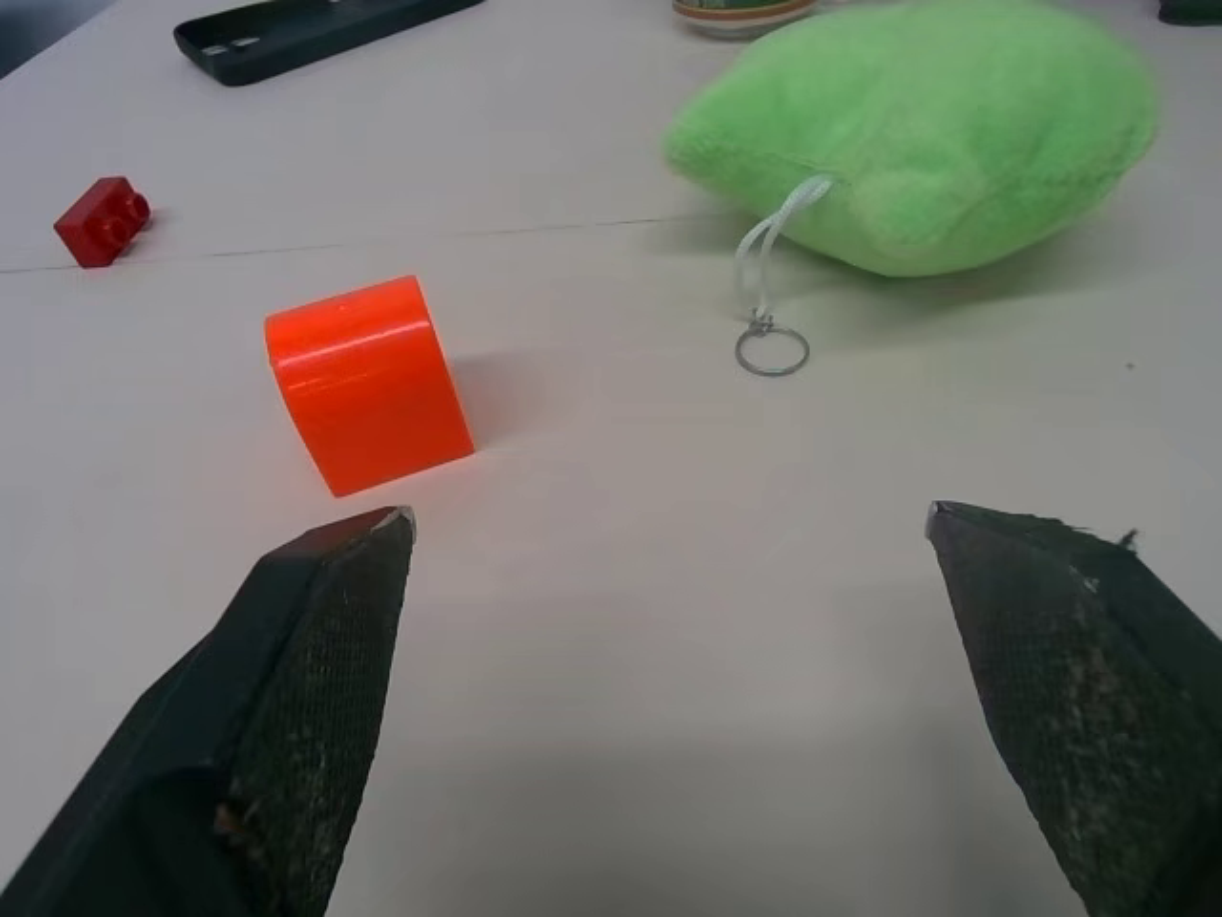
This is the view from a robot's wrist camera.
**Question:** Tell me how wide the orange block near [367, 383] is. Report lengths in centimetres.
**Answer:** 3.4 centimetres

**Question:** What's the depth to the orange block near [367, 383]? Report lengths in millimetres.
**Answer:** 154 millimetres

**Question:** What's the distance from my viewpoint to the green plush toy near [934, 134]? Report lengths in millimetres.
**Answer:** 159 millimetres

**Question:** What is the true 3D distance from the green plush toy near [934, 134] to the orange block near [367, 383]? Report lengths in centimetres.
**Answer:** 13.0 centimetres

